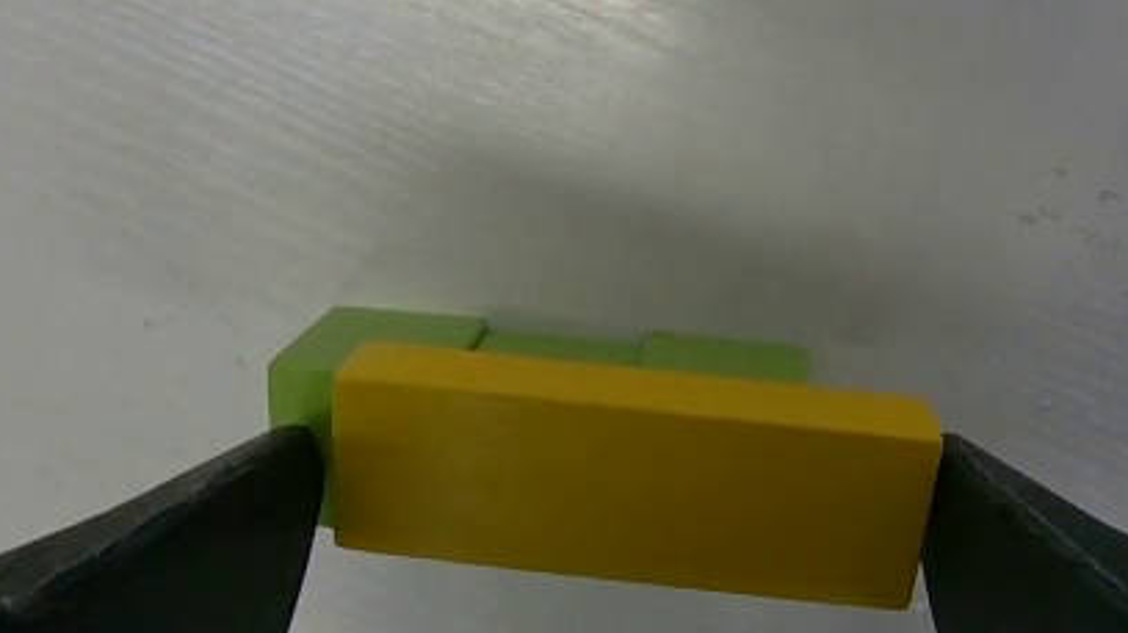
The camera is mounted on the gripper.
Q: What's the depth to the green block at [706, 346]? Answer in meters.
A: 0.166 m
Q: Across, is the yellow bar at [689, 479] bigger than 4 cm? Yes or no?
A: no
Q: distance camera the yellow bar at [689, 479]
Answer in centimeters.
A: 13.9 cm
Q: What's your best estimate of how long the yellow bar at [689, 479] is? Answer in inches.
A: 3.1 in
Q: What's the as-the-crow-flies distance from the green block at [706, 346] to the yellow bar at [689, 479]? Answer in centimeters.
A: 3.1 cm
